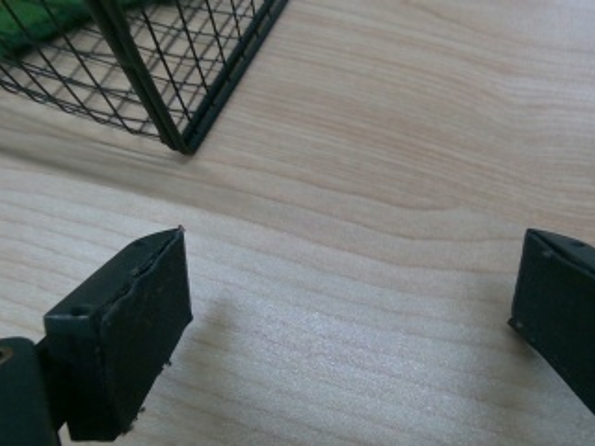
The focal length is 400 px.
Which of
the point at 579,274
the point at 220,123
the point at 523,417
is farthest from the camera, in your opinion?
the point at 220,123

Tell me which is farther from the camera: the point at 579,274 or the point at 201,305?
the point at 201,305

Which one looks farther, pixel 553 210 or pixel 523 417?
pixel 553 210

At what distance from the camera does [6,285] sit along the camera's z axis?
0.118 meters

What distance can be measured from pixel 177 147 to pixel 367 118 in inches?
2.48

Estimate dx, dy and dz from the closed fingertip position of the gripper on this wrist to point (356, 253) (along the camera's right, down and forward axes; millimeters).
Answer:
(2, 0, 2)

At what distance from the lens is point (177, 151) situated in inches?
5.13

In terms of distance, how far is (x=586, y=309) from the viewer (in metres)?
0.068

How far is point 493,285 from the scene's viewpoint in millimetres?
106

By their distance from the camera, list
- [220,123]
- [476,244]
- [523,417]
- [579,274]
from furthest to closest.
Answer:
[220,123] > [476,244] > [523,417] > [579,274]

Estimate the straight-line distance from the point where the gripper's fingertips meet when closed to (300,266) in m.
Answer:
0.014

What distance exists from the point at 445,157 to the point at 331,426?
8.6cm

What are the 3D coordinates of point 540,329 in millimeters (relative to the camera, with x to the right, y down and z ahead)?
(50, 22, 80)

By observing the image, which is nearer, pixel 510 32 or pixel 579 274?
pixel 579 274

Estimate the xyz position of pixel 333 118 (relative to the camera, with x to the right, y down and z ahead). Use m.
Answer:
(0.012, -0.036, 0.137)

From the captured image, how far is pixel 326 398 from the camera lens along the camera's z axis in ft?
0.317

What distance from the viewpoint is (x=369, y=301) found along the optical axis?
107 millimetres

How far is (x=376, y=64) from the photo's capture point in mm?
148

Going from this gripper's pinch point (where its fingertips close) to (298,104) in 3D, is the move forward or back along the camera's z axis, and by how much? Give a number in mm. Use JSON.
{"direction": "forward", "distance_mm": 30}

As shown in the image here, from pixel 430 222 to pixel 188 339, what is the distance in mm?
74

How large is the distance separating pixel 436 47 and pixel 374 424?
0.132m

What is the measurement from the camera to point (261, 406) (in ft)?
0.319

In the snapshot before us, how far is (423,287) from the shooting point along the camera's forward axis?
107 mm

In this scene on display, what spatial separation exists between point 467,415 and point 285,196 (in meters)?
0.076

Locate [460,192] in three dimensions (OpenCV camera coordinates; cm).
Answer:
(4.9, -0.9, 12.0)

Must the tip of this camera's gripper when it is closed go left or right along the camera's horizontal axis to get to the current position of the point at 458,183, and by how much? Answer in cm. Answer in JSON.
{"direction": "right", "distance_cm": 3.5}

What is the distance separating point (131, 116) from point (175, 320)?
89 millimetres
